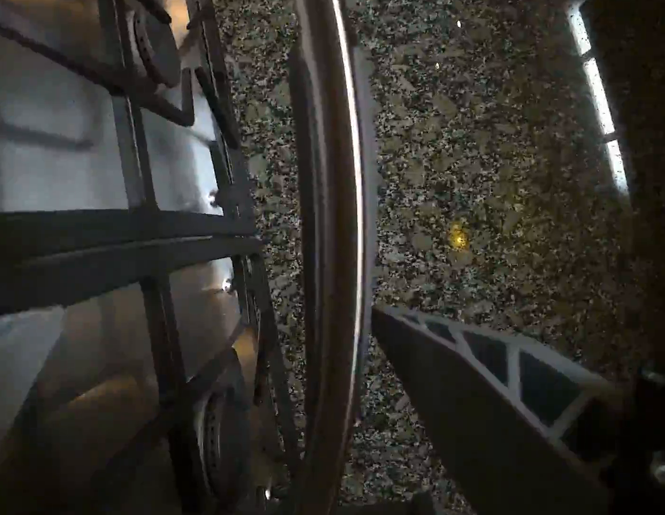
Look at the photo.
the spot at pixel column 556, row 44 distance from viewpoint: 478 mm
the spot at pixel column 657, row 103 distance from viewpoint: 477 mm
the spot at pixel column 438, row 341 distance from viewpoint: 96 mm
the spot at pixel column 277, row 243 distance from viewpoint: 510 mm
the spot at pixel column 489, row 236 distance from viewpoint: 499 mm
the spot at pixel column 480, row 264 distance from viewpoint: 502 mm
